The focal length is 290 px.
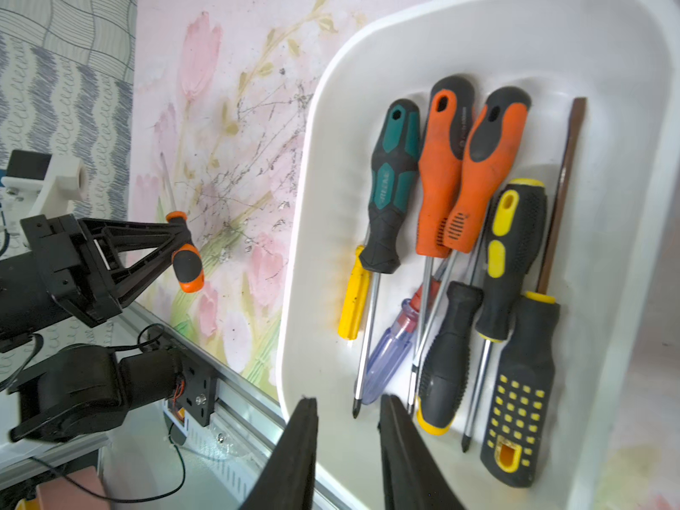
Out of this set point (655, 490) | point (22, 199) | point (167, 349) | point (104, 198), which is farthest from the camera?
point (104, 198)

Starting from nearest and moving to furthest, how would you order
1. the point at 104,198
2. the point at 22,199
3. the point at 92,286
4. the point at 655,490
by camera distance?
1. the point at 655,490
2. the point at 92,286
3. the point at 22,199
4. the point at 104,198

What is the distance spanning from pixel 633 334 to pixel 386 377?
0.468 ft

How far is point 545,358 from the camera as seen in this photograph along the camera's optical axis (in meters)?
0.145

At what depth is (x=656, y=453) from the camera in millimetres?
135

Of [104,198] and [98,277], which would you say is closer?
[98,277]

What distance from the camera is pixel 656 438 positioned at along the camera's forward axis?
0.135 m

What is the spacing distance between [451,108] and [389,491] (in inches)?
6.74

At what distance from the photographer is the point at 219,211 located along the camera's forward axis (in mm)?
369

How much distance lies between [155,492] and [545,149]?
0.668m

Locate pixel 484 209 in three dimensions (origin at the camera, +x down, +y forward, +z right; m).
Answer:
(-0.024, 0.157, 0.081)

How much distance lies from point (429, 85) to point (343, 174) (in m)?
0.079

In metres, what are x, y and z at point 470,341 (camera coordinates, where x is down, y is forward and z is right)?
(0.052, 0.183, 0.084)

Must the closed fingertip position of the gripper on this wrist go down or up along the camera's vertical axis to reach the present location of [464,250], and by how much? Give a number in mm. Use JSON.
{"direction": "up", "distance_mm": 51}

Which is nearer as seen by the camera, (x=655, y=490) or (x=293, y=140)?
(x=655, y=490)

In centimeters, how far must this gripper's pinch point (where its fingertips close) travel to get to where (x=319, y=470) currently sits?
11.0

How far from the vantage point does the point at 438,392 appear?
0.170 meters

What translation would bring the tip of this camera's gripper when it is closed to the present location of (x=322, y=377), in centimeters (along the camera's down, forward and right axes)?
(3.9, 12.7, -1.5)

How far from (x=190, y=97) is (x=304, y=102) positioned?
241 millimetres

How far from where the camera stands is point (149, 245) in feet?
0.904

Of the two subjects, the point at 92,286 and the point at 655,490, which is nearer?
the point at 655,490

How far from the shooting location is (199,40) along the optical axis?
15.64 inches

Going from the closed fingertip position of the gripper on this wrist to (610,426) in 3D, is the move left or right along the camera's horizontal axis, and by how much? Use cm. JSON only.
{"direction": "right", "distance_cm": 8.9}

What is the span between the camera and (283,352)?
0.198 meters

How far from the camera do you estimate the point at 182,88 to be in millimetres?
428

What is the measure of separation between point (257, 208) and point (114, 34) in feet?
1.781

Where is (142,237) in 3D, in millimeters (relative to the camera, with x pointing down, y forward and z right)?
(-15, 269, -184)
